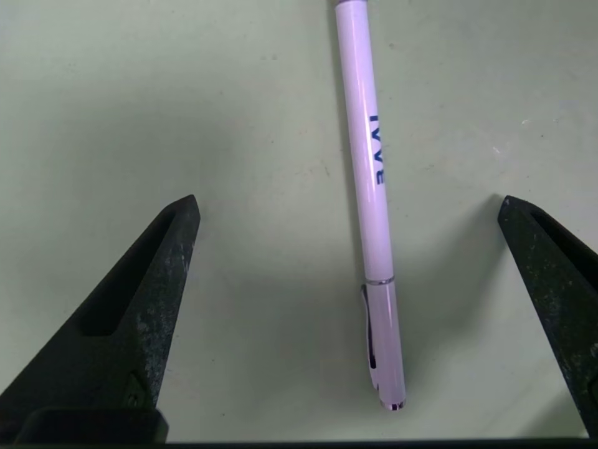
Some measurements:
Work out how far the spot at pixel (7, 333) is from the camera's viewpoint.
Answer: ~16.3 centimeters
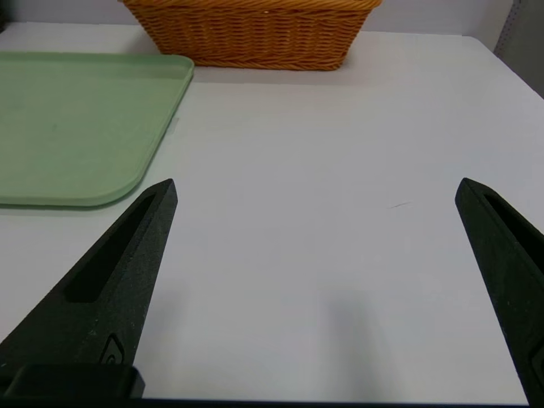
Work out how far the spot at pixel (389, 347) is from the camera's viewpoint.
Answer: ~18.9 centimeters
